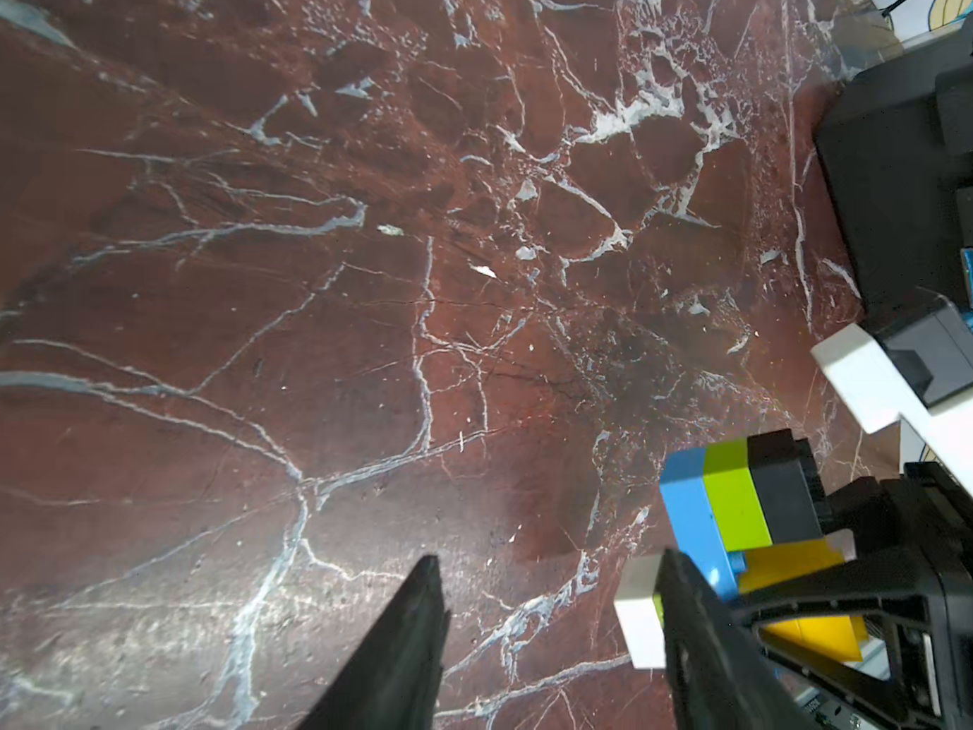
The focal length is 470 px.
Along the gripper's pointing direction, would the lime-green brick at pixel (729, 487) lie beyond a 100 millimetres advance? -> nope
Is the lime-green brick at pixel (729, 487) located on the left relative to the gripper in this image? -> nope
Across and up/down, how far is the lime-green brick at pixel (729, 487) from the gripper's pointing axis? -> 74 millimetres right; 63 millimetres down
